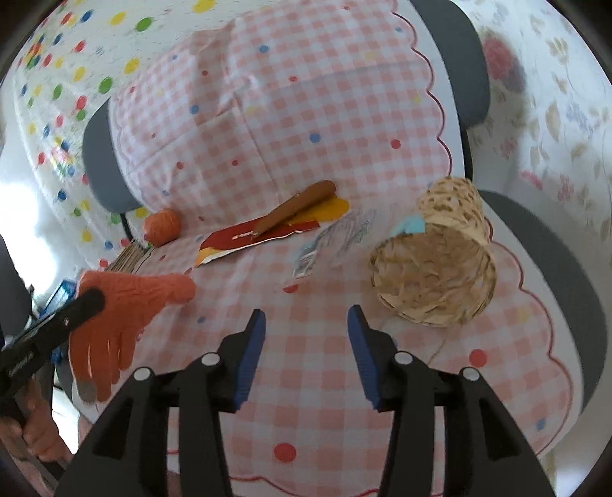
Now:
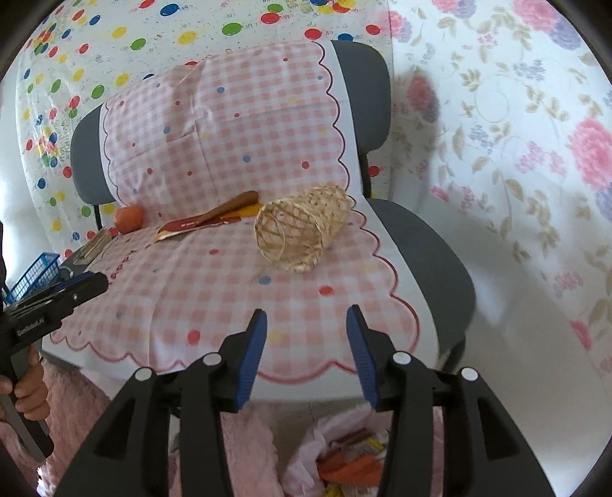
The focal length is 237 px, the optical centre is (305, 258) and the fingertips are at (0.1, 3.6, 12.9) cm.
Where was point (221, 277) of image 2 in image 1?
[312, 339]
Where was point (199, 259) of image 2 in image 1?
[269, 303]
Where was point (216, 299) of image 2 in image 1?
[311, 384]
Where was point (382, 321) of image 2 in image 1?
[542, 401]
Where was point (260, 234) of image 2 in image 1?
[376, 267]
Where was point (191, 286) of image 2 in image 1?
[265, 355]
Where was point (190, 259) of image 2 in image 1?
[254, 302]
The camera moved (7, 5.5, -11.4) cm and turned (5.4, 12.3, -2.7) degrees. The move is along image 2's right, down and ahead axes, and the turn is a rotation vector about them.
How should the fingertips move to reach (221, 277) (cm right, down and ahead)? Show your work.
In image 1: (312, 339)
Lens distortion: small
Without the rotation = (312, 339) rotated by (-5.4, -12.3, 2.7) degrees = (255, 366)
Shift in y = 366 − 277 = 89 px
Pixels from centre = 366 − 258 = 108 px
Depth = (focal length × move down − pixels from centre × move ahead) ÷ shift = (237 × 5.5 − 108 × (-11.4)) ÷ 89 = (1303.5 − (-1231.2)) ÷ 89 = 2534.7 ÷ 89 = 28.5 cm
Right of the camera ≈ -10.6 cm
Down from the camera ≈ 2.5 cm
From the fingertips = (right, down, depth) − fingertips = (-10.6, 2.5, 28.5) − (0.1, 3.6, 12.9) = (-10.7, -1.1, 15.6) cm
Between the fingers? no
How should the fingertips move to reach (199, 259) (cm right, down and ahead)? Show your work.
In image 1: (269, 303)
Lens distortion: small
Without the rotation = (269, 303) rotated by (-5.4, -12.3, 2.7) degrees = (210, 327)
Shift in y = 327 − 259 = 68 px
Pixels from centre = 327 − 258 = 69 px
Depth = (focal length × move down − pixels from centre × move ahead) ÷ shift = (237 × 5.5 − 69 × (-11.4)) ÷ 68 = (1303.5 − (-786.6)) ÷ 68 = 2090.1 ÷ 68 = 30.7 cm
Right of the camera ≈ -14.9 cm
Down from the camera ≈ 0.2 cm
From the fingertips = (right, down, depth) − fingertips = (-14.9, 0.2, 30.7) − (0.1, 3.6, 12.9) = (-15.0, -3.4, 17.8) cm
Between the fingers? no
